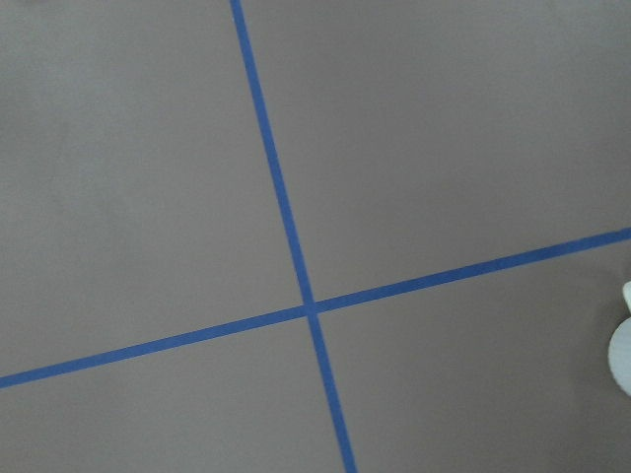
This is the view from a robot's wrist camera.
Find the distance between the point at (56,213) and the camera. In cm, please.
Roughly 43.7 centimetres.
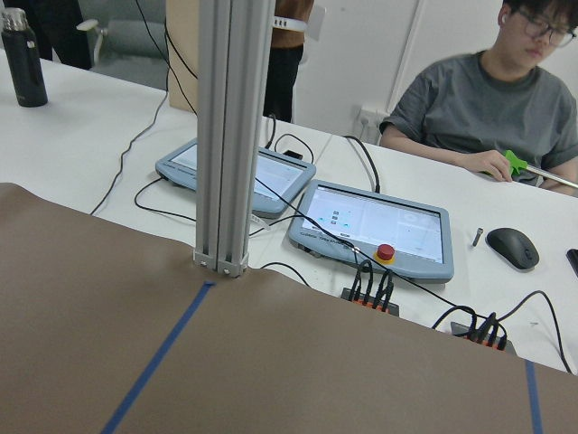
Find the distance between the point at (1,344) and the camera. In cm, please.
Roughly 43.0 centimetres.
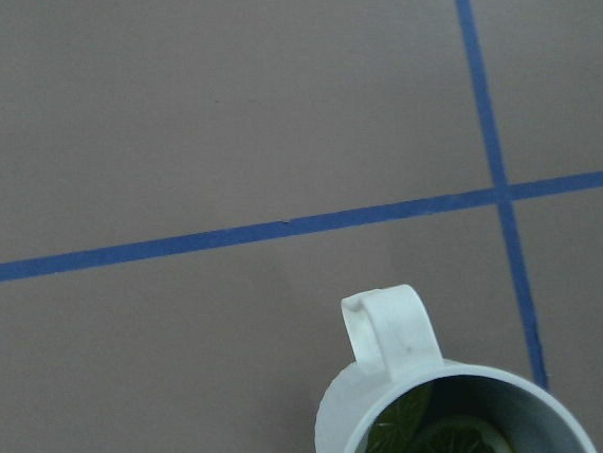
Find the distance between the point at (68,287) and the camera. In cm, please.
Roughly 29.7 centimetres.
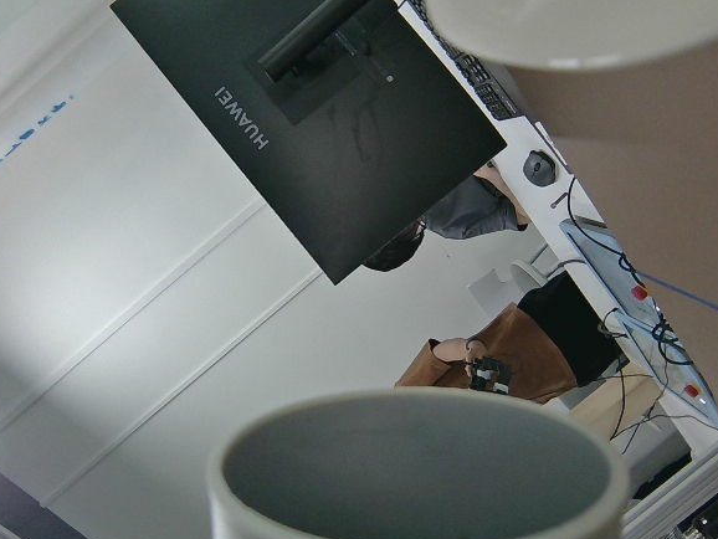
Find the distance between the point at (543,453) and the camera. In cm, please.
Roughly 14.3 centimetres.
